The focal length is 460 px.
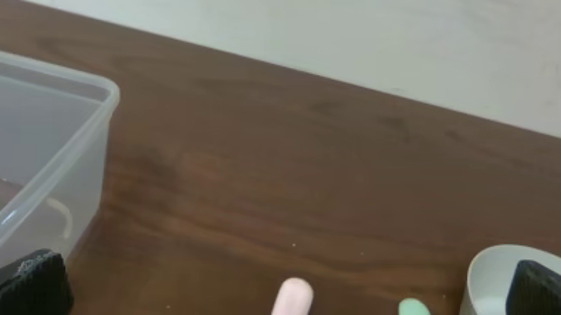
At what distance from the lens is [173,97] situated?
0.486m

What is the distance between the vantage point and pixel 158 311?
0.922 ft

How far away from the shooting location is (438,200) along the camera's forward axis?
43.6 cm

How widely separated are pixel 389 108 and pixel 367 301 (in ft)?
1.010

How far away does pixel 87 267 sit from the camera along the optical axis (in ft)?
0.968

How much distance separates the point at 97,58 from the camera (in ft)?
1.691

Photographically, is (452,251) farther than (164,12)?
No

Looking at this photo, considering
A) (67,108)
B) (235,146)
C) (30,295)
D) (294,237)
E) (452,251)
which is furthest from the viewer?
(235,146)

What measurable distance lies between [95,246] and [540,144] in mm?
533

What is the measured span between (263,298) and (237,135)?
0.190m

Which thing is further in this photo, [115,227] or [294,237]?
[294,237]

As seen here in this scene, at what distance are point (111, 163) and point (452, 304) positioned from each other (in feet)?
0.930

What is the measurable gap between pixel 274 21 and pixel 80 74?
31.1cm

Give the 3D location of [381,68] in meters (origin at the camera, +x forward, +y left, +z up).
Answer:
(0.583, -0.129, 0.114)

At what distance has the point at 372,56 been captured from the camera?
575 millimetres

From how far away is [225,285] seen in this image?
0.307 m

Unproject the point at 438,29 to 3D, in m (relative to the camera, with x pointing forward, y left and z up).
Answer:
(0.547, -0.191, 0.156)

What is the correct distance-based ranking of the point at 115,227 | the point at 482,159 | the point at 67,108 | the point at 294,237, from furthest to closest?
the point at 482,159 > the point at 294,237 > the point at 115,227 > the point at 67,108

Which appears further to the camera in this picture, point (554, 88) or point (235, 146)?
point (554, 88)

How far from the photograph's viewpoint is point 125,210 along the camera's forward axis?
34.2 cm

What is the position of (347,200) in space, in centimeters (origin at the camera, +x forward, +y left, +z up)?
(40.7, -5.8, -3.7)

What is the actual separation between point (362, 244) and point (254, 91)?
0.241 m

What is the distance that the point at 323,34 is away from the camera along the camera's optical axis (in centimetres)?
56.6
